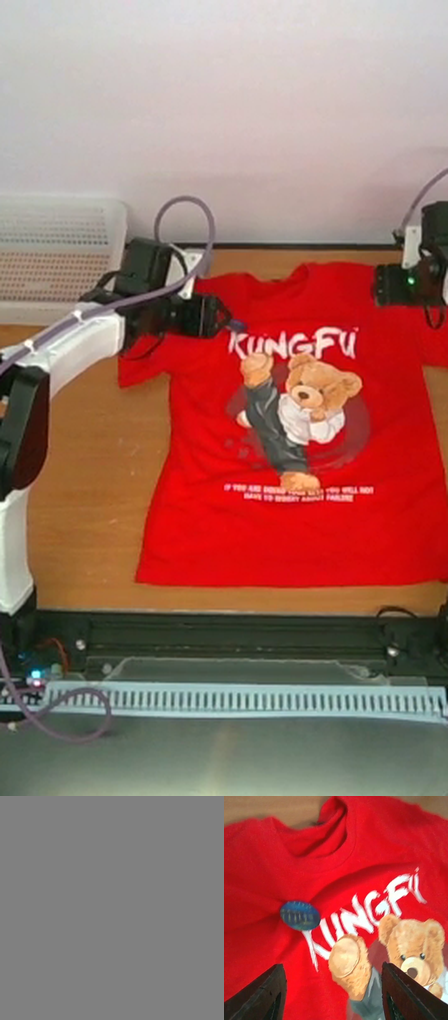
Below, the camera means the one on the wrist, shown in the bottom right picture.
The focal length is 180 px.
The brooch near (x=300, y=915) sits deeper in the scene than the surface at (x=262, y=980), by 12.9 centimeters.
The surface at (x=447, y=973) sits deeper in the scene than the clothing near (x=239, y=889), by 9.6 centimeters.
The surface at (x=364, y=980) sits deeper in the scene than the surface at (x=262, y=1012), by 15.7 centimeters.
